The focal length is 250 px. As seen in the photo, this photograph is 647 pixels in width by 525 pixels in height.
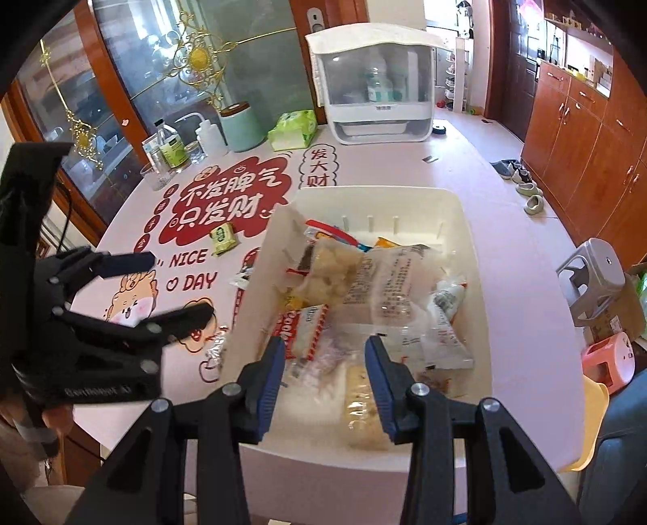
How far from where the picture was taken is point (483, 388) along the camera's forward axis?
0.17 metres

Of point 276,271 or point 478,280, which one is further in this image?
point 276,271

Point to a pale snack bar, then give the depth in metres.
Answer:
[360, 408], 0.213 metres

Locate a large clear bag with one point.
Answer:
[388,283]

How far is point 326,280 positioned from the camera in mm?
287

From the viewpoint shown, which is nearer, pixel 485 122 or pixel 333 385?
pixel 333 385

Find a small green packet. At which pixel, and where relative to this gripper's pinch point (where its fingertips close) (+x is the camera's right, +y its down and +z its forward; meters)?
(223, 238), offset (-0.178, -0.106, 0.277)

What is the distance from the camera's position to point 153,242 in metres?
0.48

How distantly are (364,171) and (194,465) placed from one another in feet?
1.94

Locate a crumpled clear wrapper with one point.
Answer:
(216,343)

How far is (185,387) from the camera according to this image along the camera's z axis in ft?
0.95

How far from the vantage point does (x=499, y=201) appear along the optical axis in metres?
0.38

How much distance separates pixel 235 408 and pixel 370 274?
20.6 cm

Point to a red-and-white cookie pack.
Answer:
(301, 335)

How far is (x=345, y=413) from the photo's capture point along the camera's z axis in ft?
0.72

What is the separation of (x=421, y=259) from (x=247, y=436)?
231 mm

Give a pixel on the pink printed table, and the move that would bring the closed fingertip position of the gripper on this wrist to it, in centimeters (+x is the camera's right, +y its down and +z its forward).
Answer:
(506, 194), offset (36.9, -20.7, 25.3)

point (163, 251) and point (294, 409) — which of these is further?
point (163, 251)

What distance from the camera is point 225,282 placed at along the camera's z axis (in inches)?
14.77

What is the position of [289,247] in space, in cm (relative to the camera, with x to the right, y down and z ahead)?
(-4.9, -4.3, 35.0)

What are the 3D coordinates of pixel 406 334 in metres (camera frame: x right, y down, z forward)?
(0.079, 0.054, 0.223)

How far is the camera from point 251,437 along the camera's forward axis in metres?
0.07

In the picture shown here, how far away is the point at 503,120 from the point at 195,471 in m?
3.63
